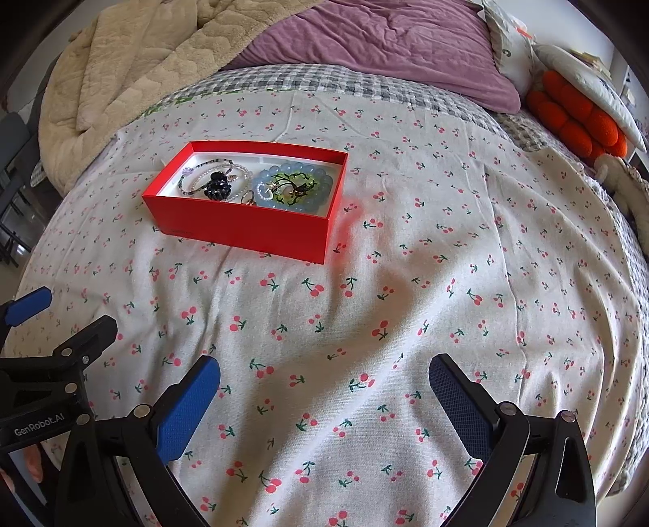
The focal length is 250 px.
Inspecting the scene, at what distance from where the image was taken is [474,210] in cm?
25.2

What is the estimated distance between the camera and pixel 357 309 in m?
0.187

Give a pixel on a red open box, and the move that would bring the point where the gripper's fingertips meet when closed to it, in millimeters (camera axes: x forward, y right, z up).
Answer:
(243, 226), offset (60, -67, 83)

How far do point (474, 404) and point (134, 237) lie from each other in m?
0.306

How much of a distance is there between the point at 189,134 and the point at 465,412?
466 millimetres

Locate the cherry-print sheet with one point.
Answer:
(405, 304)

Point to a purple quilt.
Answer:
(385,41)

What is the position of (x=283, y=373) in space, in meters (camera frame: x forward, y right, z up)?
(0.169, -0.030, -0.063)

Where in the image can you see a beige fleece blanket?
(142,61)

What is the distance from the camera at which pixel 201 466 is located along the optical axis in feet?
0.413

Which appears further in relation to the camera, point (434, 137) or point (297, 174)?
point (434, 137)

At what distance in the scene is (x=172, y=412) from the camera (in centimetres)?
6.4

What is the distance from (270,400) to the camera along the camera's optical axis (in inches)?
6.27

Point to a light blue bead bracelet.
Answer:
[300, 168]

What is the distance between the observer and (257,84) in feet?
1.070

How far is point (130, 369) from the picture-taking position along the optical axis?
15.6cm

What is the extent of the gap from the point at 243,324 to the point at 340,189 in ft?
0.440

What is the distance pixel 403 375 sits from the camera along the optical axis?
16.9cm

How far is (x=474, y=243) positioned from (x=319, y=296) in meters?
0.161

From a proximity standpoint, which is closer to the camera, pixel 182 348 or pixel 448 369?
pixel 448 369

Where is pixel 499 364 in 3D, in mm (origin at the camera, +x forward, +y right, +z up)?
(164, 145, -66)

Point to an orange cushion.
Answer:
[580, 113]

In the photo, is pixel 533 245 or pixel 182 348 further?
pixel 533 245
